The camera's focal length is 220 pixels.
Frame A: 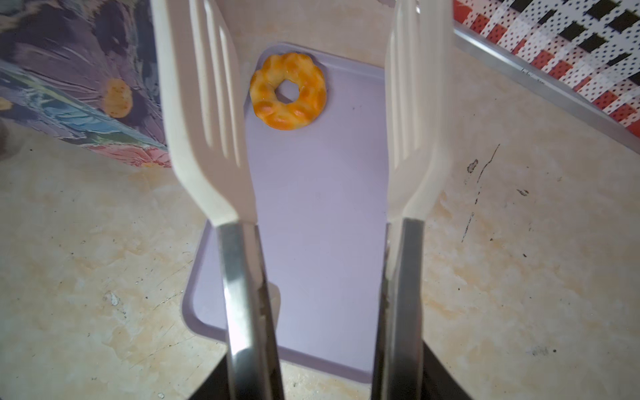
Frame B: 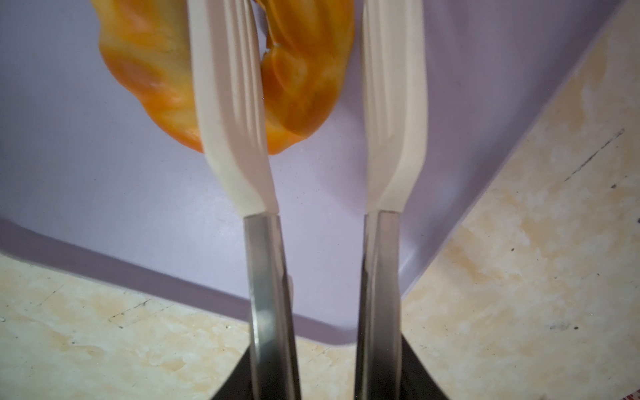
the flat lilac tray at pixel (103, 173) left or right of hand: left
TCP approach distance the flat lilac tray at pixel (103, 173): 0.057 meters
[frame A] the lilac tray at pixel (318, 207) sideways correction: 0.004 meters to the left
